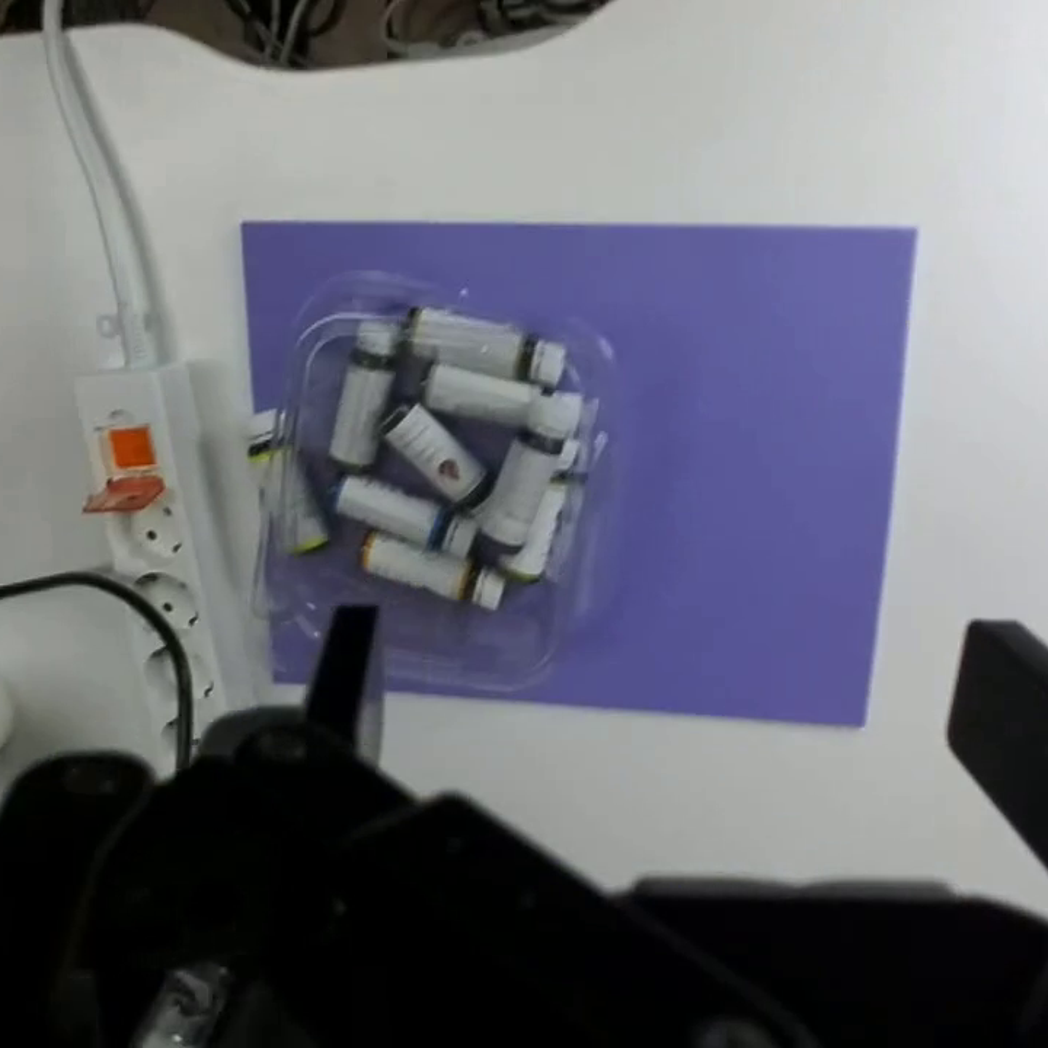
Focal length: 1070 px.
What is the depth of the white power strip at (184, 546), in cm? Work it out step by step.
Physical size ≈ 5.9 cm
Endpoints: (112, 561), (225, 539)
Size in pixels = √((225 - 112)² + (561 - 539)²) = 115 px
Distance = focal length × physical size / size in pixels = 1070 × 5.9 / 115 = 54.9 cm
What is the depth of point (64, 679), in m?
0.64
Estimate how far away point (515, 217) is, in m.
0.52
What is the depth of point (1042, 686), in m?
0.14
